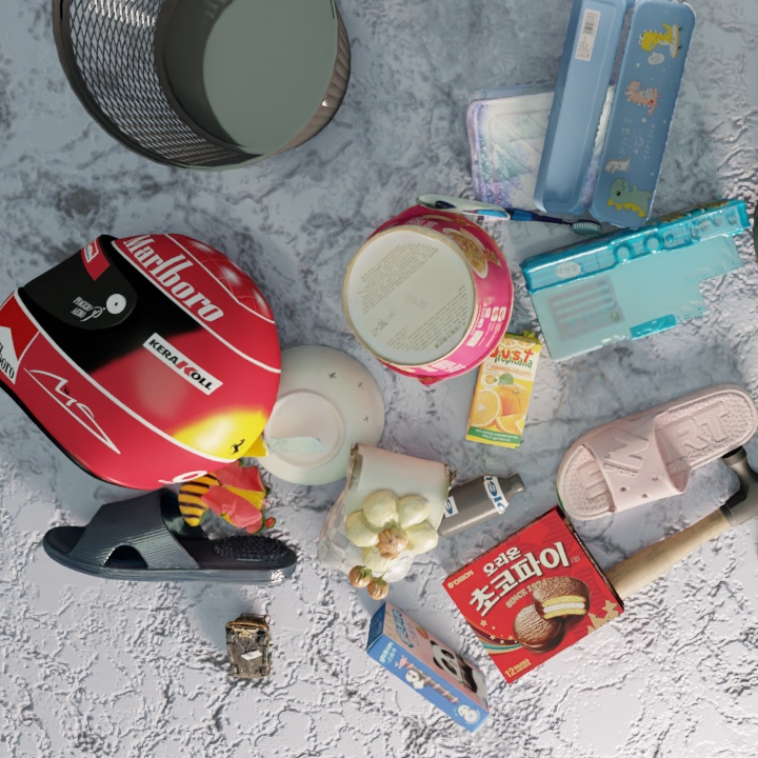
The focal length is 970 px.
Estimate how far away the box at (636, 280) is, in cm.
98.6
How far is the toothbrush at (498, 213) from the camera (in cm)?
96.1
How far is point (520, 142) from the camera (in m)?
0.934
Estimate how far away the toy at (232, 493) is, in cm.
102.3
